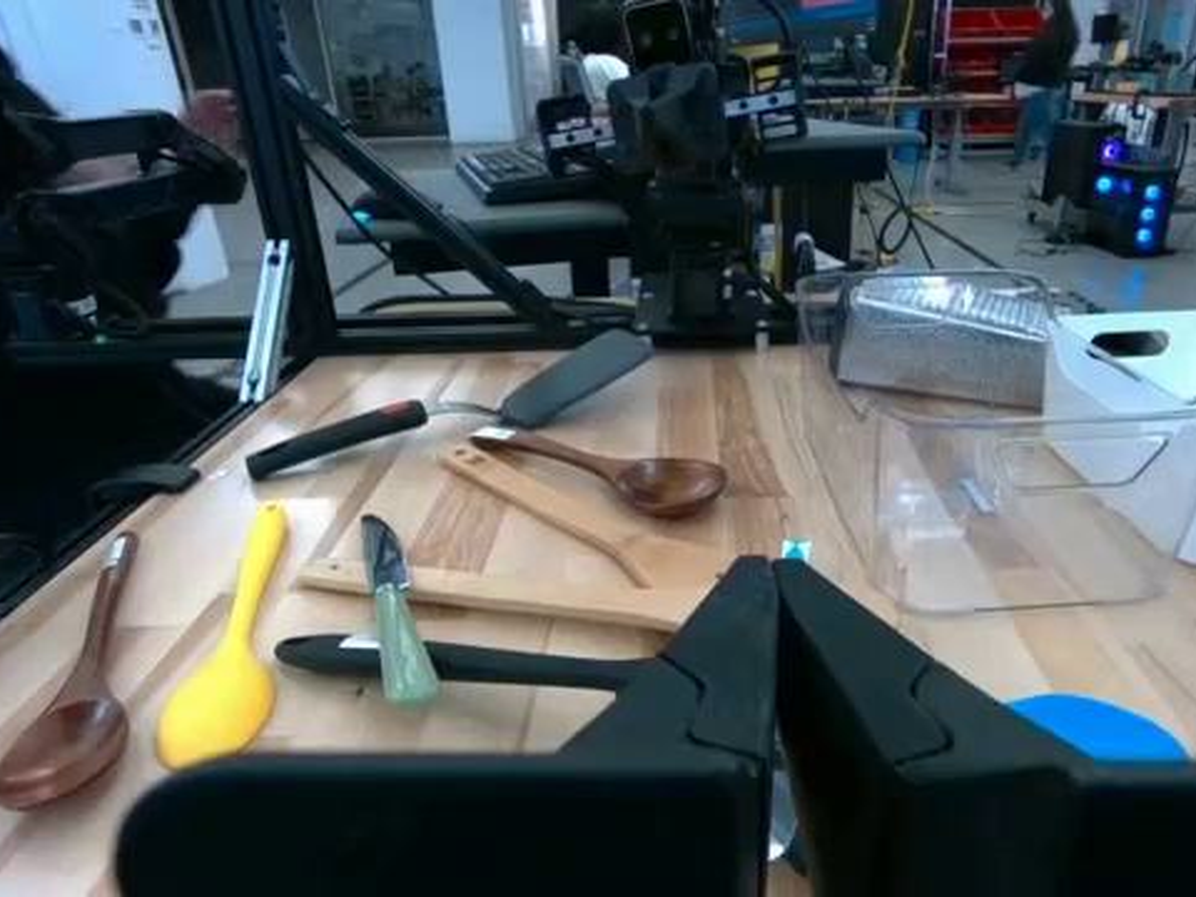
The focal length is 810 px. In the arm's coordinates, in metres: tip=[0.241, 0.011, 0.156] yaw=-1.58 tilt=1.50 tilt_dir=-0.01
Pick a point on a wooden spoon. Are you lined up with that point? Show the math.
Wooden spoon: at (73, 738)
Going straight down, the gripper lands: below the picture
Gap right in the picture ≈ -0.256 m
Gap up in the picture ≈ 0.147 m
Picture right, in the arm's axes = (cos(yaw), sin(yaw)) = (cos(-1.58), sin(-1.58)) = (-0.009, -1.000)
Picture up, in the arm's axes = (-sin(yaw), cos(yaw)) = (1.000, -0.009)
Move = gap right × picture right + gap up × picture up = -0.256 × (-0.009, -1.000) + 0.147 × (1.000, -0.009) = (0.149, 0.255) m
New position = tip + move = (0.241, 0.011) + (0.149, 0.255) = (0.390, 0.266) m
Distance to move = √(0.149² + 0.255²) = 0.295 m
Lined up (within 0.02 m)? 0.295 ≥ 0.02, so no
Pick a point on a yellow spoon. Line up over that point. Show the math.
Yellow spoon: at (223, 701)
Going straight down, the gripper lands: below the picture
Gap right in the picture ≈ -0.212 m
Gap up in the picture ≈ 0.170 m
Picture right, in the arm's axes = (cos(yaw), sin(yaw)) = (cos(-1.58), sin(-1.58)) = (-0.009, -1.000)
Picture up, in the arm's axes = (-sin(yaw), cos(yaw)) = (1.000, -0.009)
Move = gap right × picture right + gap up × picture up = -0.212 × (-0.009, -1.000) + 0.170 × (1.000, -0.009) = (0.172, 0.210) m
New position = tip + move = (0.241, 0.011) + (0.172, 0.210) = (0.413, 0.221) m
Distance to move = √(0.172² + 0.210²) = 0.271 m
Lined up already (within 0.02 m)? 0.271 ≥ 0.02, so no
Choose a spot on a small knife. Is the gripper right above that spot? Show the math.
Small knife: at (409, 676)
Going straight down, the gripper lands: below the picture
Gap right in the picture ≈ -0.122 m
Gap up in the picture ≈ 0.154 m
Picture right, in the arm's axes = (cos(yaw), sin(yaw)) = (cos(-1.58), sin(-1.58)) = (-0.009, -1.000)
Picture up, in the arm's axes = (-sin(yaw), cos(yaw)) = (1.000, -0.009)
Move = gap right × picture right + gap up × picture up = -0.122 × (-0.009, -1.000) + 0.154 × (1.000, -0.009) = (0.155, 0.121) m
New position = tip + move = (0.241, 0.011) + (0.155, 0.121) = (0.396, 0.132) m
Distance to move = √(0.155² + 0.121²) = 0.197 m
Lined up (within 0.02 m)? 0.197 ≥ 0.02, so no
